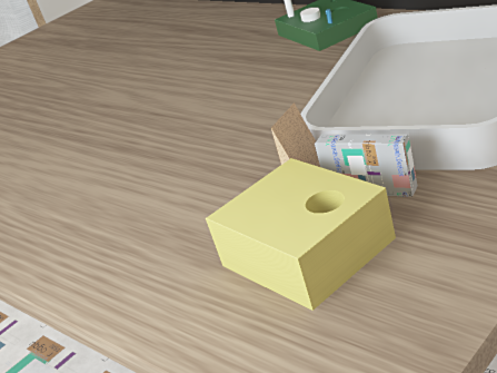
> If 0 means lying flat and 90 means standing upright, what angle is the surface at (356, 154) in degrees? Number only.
90
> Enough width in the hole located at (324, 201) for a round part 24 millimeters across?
yep
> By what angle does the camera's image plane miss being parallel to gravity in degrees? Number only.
30
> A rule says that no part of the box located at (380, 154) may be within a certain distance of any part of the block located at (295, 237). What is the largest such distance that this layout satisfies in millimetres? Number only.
29
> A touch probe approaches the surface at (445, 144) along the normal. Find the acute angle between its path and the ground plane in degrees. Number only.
0
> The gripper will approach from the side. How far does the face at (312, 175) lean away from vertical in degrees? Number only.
90
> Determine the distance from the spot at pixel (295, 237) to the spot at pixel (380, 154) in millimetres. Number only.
168
